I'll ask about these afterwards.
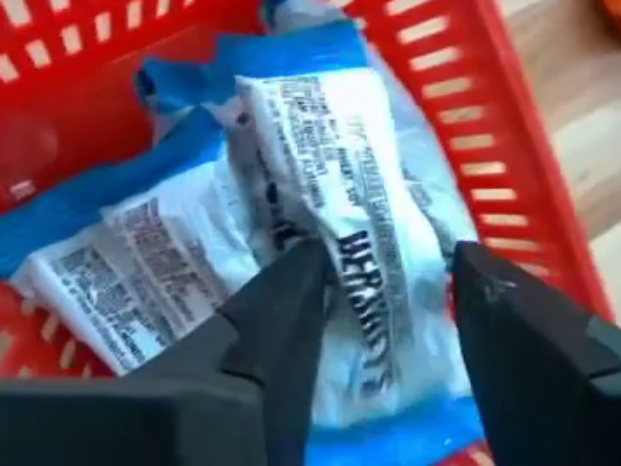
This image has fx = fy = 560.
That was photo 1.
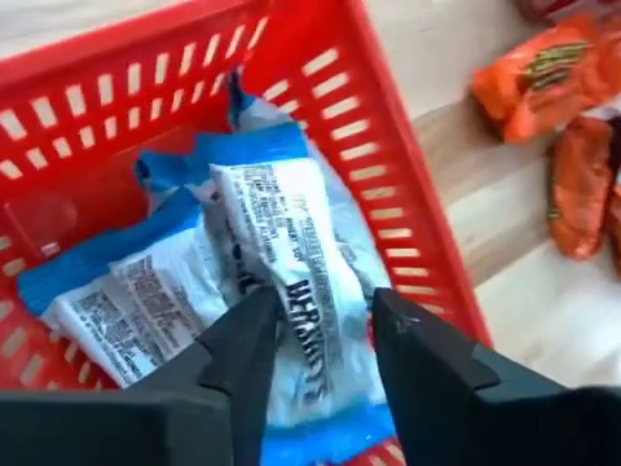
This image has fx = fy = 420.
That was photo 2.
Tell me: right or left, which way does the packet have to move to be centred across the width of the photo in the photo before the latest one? right
